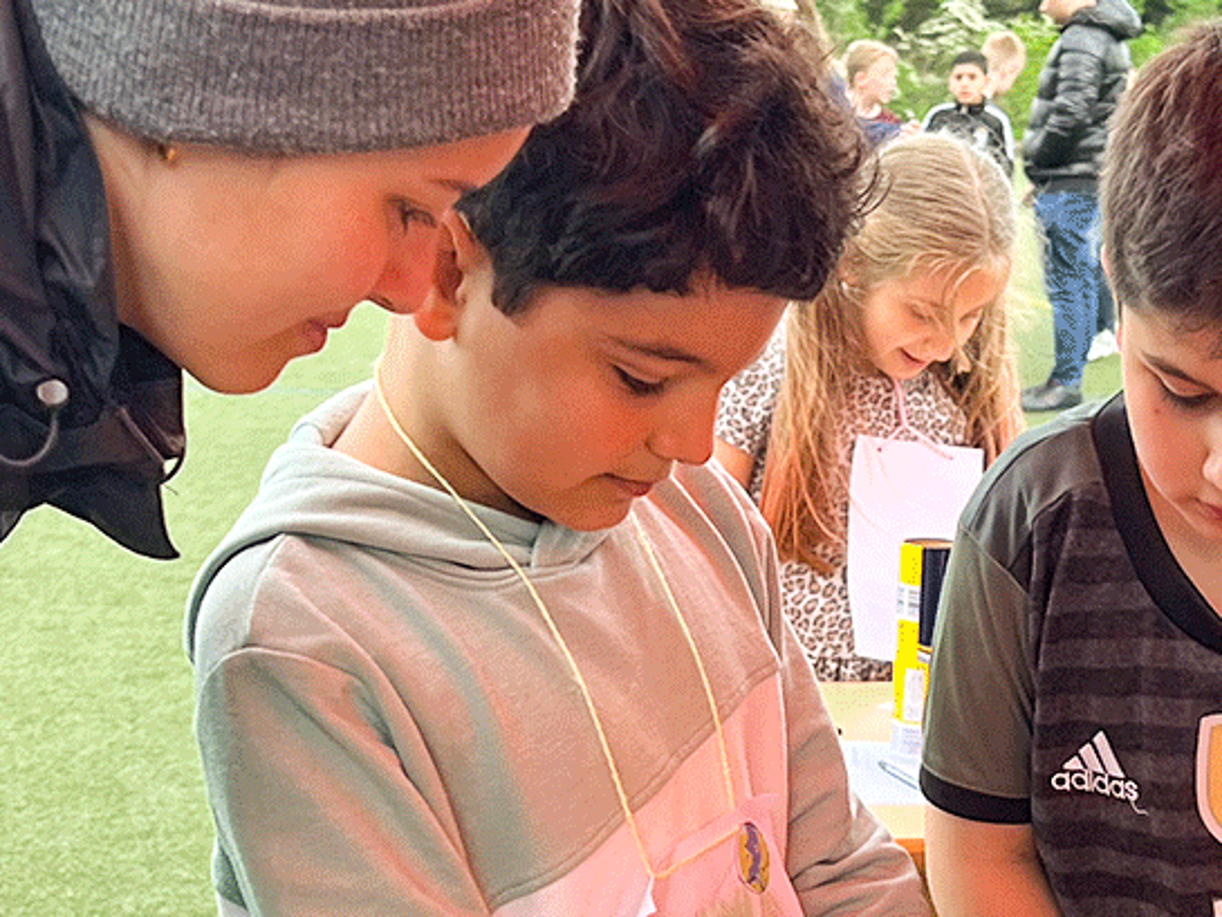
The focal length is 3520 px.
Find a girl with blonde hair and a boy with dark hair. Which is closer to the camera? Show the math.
Girl with blonde hair: pixel (877, 371), depth ≈ 283.9 cm
Boy with dark hair: pixel (572, 763), depth ≈ 140.2 cm
Depths: 140.2 < 283.9
Answer: boy with dark hair
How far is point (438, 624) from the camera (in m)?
1.39
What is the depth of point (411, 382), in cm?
142.6
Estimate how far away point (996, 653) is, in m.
1.57
